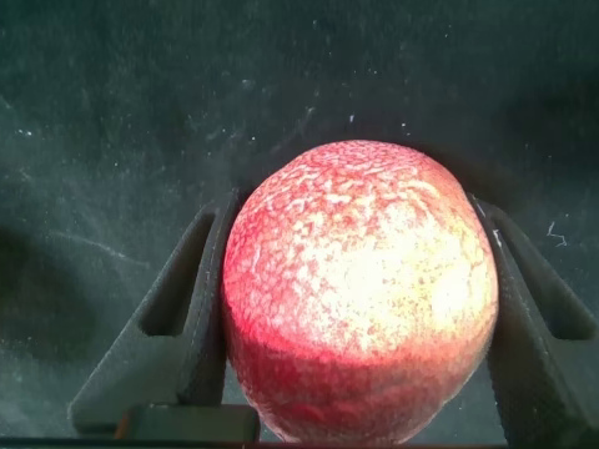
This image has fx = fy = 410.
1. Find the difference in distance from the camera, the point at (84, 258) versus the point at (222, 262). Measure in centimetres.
5.6 centimeters
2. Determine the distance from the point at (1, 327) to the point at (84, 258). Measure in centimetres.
6.0 centimeters
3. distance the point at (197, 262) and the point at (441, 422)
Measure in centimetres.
15.3 centimeters
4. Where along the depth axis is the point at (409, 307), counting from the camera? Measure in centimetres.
6.9 centimeters
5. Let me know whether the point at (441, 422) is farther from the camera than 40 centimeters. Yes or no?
no
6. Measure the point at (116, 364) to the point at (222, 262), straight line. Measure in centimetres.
2.9 centimeters
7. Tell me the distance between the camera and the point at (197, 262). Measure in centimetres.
9.6 centimeters
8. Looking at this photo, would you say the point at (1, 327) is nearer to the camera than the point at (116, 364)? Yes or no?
no
